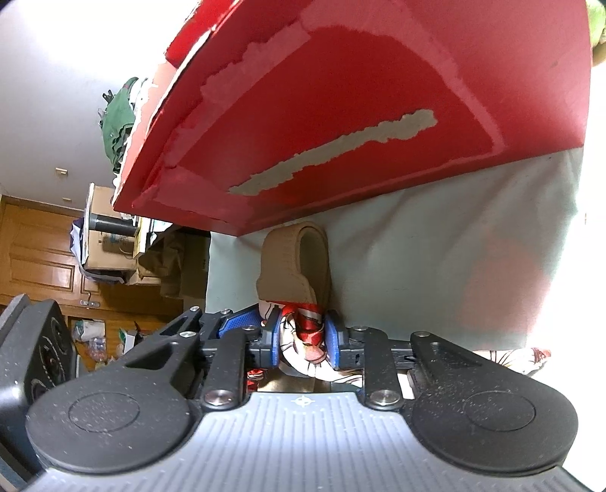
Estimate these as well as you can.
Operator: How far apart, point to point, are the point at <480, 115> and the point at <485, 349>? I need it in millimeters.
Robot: 101
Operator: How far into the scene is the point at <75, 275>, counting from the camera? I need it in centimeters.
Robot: 176.3
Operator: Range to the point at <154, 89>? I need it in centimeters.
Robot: 22.4
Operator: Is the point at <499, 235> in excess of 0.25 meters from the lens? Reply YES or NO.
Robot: NO
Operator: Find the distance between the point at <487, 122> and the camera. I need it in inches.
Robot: 3.2
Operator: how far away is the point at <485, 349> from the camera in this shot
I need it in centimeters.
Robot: 10.6
